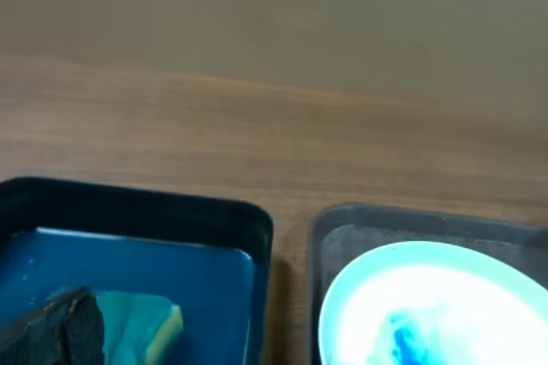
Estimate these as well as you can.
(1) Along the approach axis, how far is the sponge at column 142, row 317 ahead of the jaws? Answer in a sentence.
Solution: The along-axis distance from the fingertips to the sponge at column 142, row 317 works out to 10.3 cm.
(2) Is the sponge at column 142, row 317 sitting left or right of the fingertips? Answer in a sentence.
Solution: The sponge at column 142, row 317 is positioned to the gripper's left.
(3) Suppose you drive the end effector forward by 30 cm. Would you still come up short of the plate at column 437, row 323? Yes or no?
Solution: No
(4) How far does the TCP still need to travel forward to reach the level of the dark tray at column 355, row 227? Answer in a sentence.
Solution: To be level with the dark tray at column 355, row 227, the gripper must still advance 24.3 cm.
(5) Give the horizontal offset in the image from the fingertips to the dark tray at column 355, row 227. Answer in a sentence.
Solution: The lateral move that lines the hand up with the dark tray at column 355, row 227 is 2.0 cm to the right.
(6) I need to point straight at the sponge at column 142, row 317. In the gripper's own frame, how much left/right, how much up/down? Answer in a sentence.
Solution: The sideways and vertical offset from the gripper's axis to the sponge at column 142, row 317 is 9.8 cm to the left and 11.1 cm down.
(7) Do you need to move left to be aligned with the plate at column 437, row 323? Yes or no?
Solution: No
